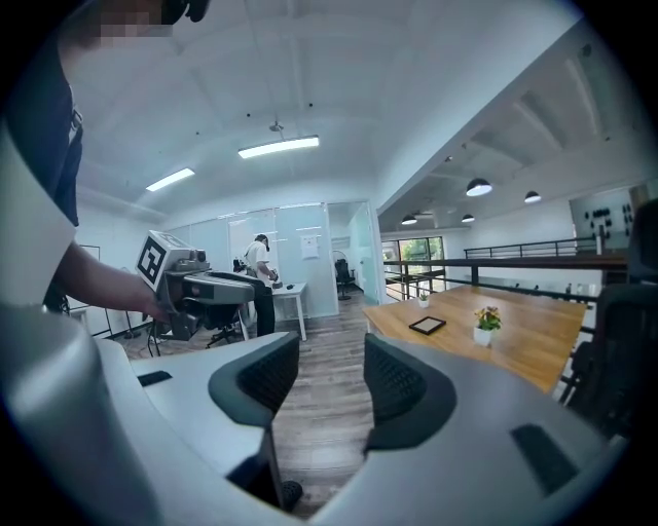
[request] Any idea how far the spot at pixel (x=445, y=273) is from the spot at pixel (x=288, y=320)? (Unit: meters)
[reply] 6.57 m.
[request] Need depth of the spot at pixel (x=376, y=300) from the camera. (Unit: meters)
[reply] 3.21 m.
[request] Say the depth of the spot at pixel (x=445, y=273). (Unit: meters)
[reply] 5.86 m.
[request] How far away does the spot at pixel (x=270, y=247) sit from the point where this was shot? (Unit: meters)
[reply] 2.95 m.
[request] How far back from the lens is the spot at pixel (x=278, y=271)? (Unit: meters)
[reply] 2.95 m.
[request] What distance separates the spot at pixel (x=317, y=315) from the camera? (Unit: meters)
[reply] 3.02 m.
